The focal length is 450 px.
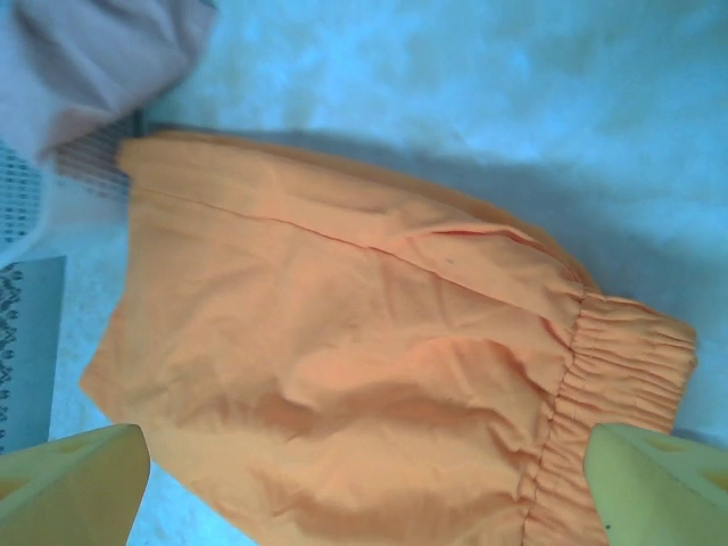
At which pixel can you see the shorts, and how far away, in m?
[342,342], 0.263 m

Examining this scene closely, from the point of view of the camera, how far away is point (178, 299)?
16.62 inches

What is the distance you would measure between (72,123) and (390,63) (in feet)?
1.017

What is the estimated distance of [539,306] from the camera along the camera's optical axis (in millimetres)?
180

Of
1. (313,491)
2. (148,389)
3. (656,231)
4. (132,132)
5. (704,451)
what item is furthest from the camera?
(132,132)

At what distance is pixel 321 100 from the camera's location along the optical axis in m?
0.342

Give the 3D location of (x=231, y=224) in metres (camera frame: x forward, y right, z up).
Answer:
(0.373, -0.111, 0.044)

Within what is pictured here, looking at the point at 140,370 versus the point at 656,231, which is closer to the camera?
the point at 656,231

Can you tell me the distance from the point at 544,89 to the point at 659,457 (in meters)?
0.214

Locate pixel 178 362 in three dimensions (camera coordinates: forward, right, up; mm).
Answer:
(408, -170, -77)

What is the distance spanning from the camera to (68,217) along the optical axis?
1.439ft

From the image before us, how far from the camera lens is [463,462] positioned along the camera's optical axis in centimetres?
20.2

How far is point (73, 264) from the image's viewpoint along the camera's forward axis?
2.081 feet

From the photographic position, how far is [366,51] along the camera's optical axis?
317 mm

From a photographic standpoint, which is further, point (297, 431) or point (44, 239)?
point (44, 239)

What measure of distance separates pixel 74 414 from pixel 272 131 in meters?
0.485

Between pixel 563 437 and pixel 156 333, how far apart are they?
0.385 metres

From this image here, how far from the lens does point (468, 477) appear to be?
0.201 m
